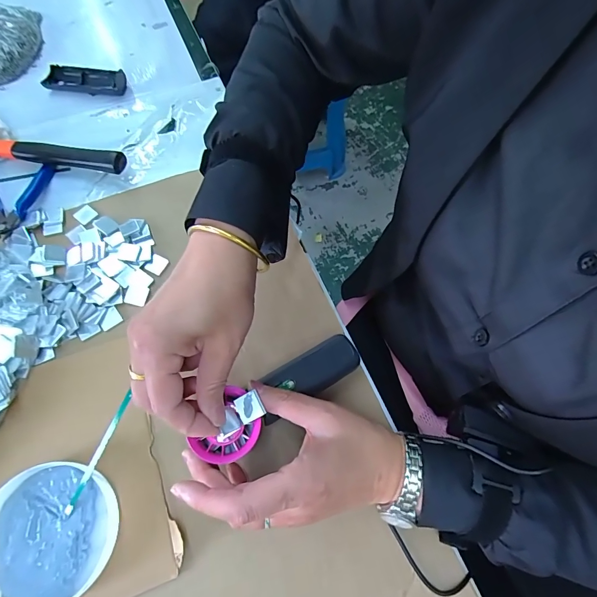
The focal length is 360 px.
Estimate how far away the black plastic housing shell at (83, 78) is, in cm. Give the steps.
Endpoints: (42, 80), (127, 87)
Physical size: about 11.5 cm
Size in pixels = sqrt((127 - 42)^2 + (87 - 80)^2) = 85 px
Distance = focal length * physical size / size in pixels = 360 * 11.5 / 85 = 48.7 cm
